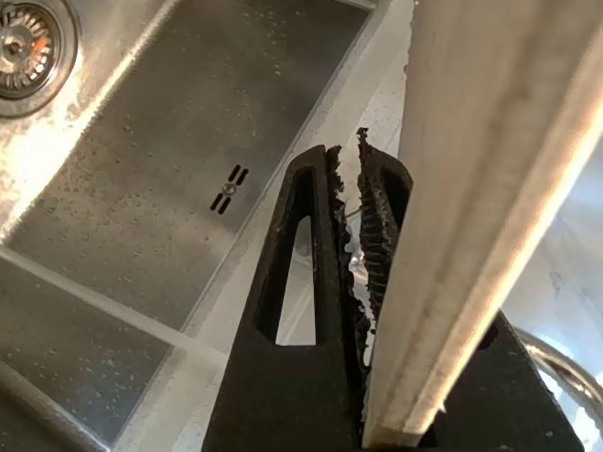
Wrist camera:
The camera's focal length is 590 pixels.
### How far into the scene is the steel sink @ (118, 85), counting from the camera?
About 581 millimeters

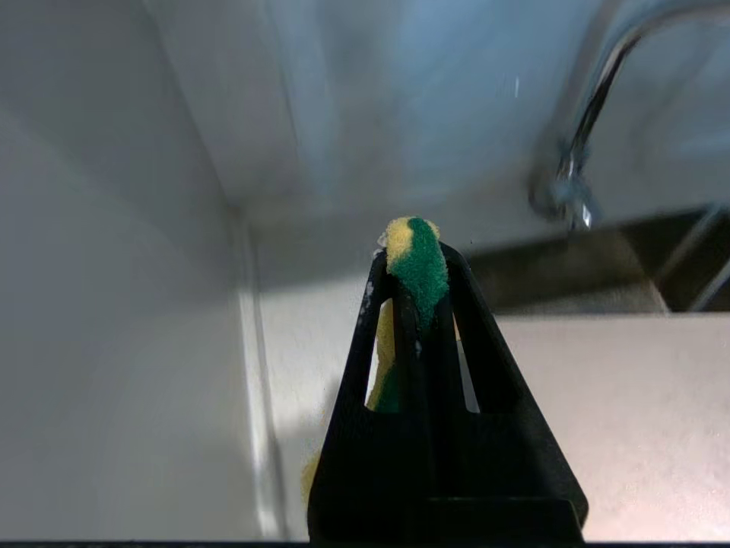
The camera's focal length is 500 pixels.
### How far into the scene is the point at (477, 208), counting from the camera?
About 703 millimeters

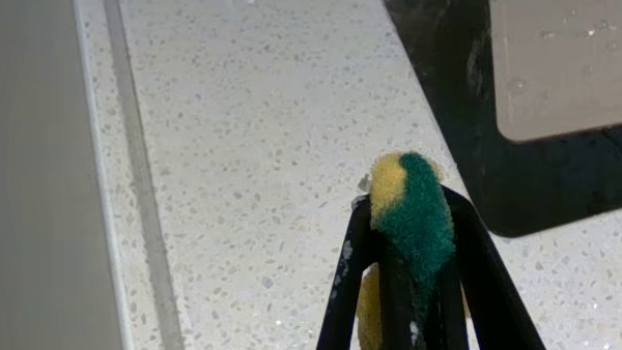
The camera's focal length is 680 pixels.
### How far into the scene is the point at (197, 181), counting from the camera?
About 361 millimeters

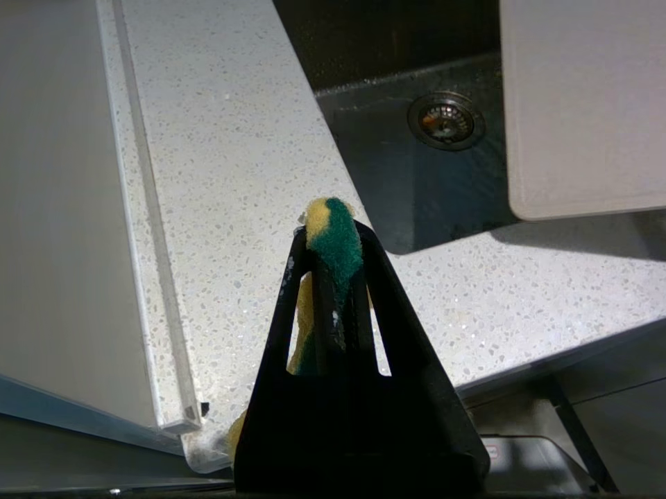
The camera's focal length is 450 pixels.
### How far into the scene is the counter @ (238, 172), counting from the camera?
About 372 millimeters

